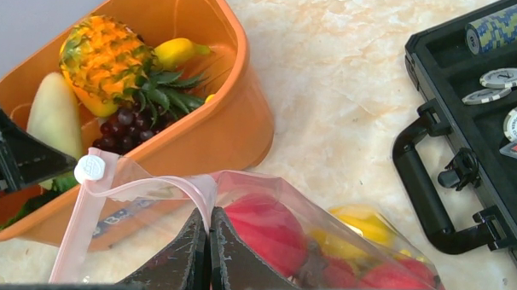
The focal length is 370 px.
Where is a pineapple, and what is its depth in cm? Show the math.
Position in the image: (114, 76)
Edge pixels: (103, 117), (150, 47)
Size in pixels = √((150 − 103)² + (117 − 47)²) = 84 px
Physical size ≈ 11.5 cm
Distance from the camera = focal length × physical size ÷ size in pixels = 370 × 11.5 ÷ 84 = 50.7 cm
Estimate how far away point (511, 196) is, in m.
0.307
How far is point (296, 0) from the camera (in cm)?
58.8
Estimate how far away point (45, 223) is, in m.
0.407
